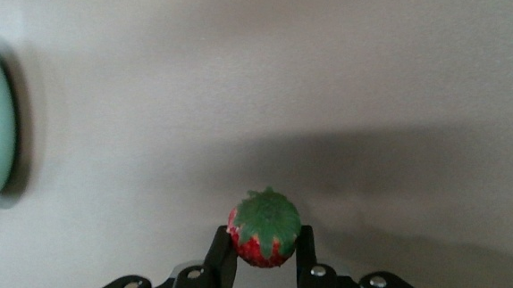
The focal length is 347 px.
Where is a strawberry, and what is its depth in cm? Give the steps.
Location: (261, 227)
Edges: (240, 256), (289, 201)
Span in pixels = sqrt((289 - 240)^2 + (256 - 201)^2) = 74 px
Actual span ≈ 3.1 cm
Distance = focal length * actual span / span in pixels = 347 * 3.1 / 74 = 14.5 cm
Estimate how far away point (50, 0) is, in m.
0.302
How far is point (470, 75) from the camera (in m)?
0.138
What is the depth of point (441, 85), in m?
0.144
